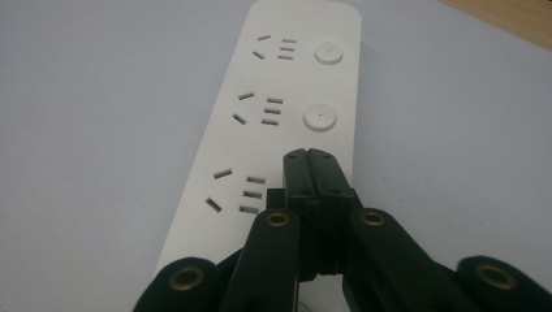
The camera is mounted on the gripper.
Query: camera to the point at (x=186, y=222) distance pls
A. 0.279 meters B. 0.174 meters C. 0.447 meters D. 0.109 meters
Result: D.
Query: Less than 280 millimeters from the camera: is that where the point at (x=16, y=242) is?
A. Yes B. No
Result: A.
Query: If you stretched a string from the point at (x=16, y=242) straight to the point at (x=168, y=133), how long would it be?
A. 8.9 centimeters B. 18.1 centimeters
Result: A.
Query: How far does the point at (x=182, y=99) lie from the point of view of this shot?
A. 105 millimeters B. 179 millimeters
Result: B.
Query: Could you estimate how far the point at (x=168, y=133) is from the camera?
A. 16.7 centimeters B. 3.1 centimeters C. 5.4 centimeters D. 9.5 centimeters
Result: A.
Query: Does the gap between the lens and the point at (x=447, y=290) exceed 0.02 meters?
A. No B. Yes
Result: B.
